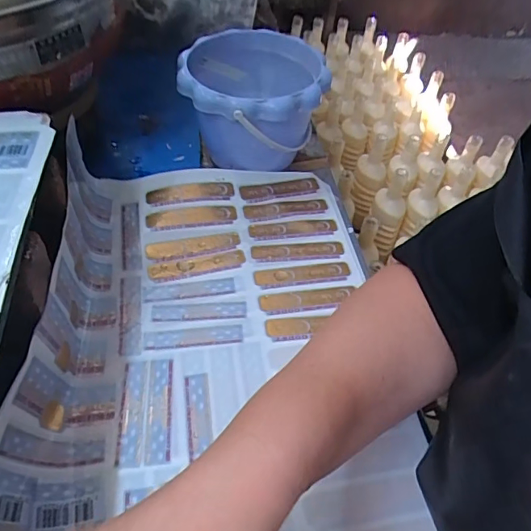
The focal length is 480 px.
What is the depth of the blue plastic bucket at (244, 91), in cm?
49.8
